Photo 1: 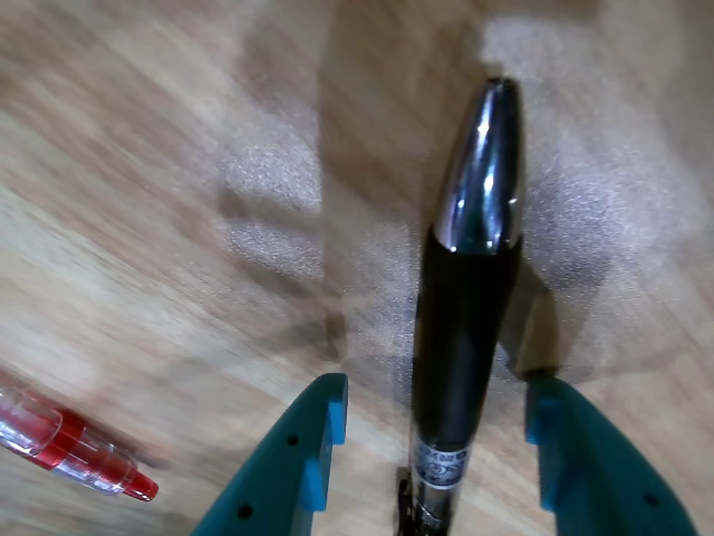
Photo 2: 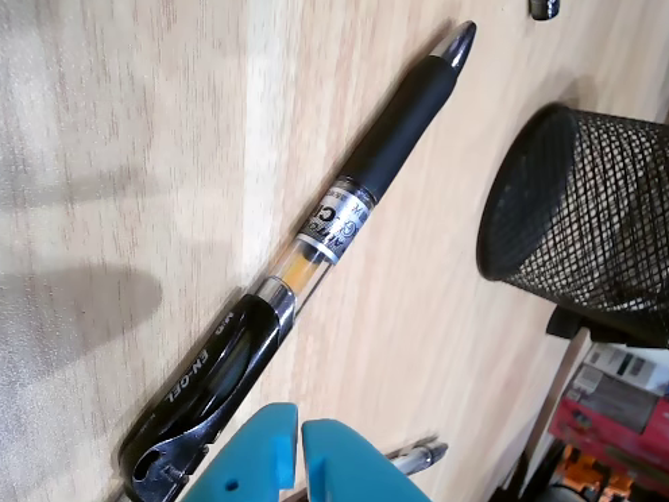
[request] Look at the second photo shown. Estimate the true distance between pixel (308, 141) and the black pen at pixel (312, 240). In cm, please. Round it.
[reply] 3 cm.
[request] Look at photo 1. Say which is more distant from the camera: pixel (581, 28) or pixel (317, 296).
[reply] Pixel (317, 296).
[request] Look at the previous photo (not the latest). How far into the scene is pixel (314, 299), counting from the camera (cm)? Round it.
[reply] 12 cm.
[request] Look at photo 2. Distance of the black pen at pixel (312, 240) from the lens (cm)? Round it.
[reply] 16 cm.
